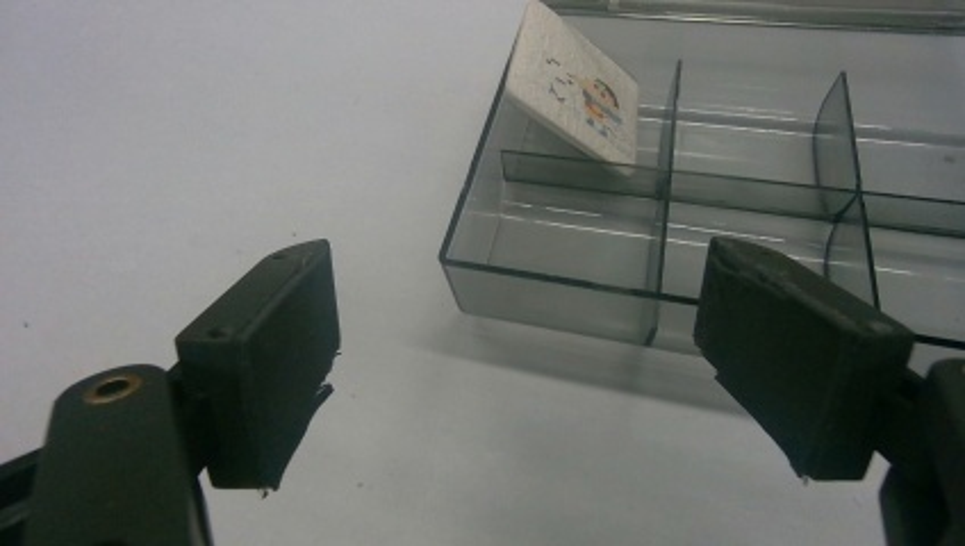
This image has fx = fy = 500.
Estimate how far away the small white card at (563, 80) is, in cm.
18.8
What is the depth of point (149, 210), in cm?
21.8
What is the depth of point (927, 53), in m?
0.217
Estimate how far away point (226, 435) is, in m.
0.070
